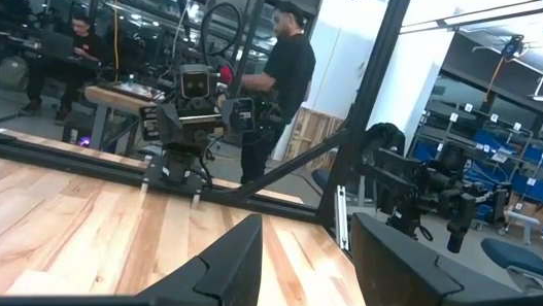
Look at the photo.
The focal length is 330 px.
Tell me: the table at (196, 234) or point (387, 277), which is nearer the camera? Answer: Pretty sure it's point (387, 277).
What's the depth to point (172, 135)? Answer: It's roughly 538 mm from the lens.
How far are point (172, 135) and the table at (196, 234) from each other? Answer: About 168 mm apart.
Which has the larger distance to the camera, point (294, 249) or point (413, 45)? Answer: Point (413, 45) is the more distant one.
